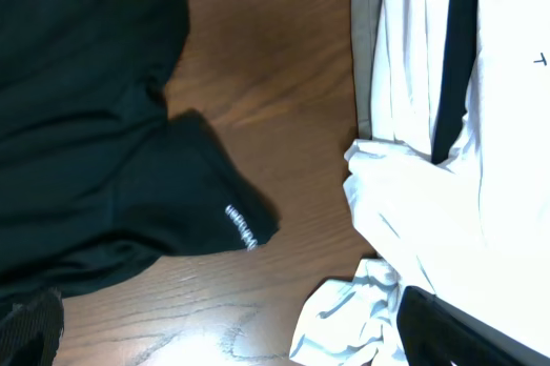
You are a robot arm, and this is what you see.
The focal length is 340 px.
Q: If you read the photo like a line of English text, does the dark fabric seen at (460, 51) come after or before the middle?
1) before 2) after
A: 2
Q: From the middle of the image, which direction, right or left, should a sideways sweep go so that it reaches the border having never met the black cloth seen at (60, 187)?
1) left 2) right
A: 2
